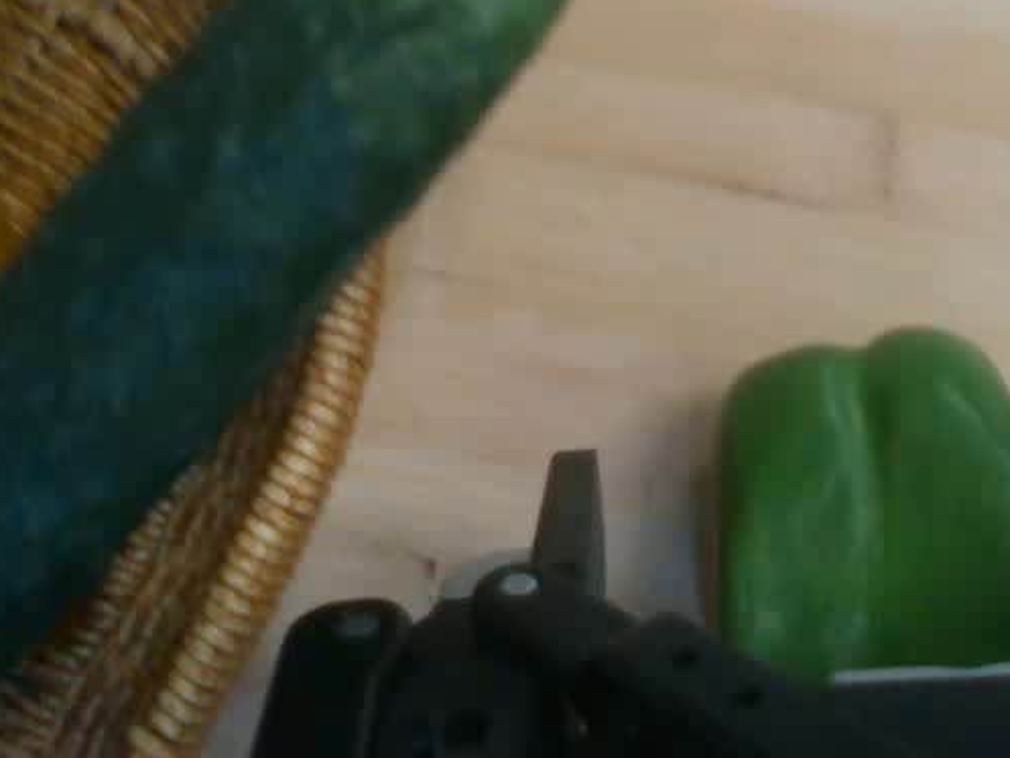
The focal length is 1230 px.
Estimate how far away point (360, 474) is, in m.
0.27
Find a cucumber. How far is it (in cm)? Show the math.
Position in the image: (322, 98)
Endpoints: (125, 118), (333, 290)
Span in the image = √((333 - 125)² + (290 - 118)²) = 270 px
Actual span ≈ 3.7 cm
Distance from the camera = focal length × actual span / span in the image = 1230 × 3.7 / 270 = 16.9 cm
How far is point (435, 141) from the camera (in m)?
0.18
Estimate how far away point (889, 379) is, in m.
0.22
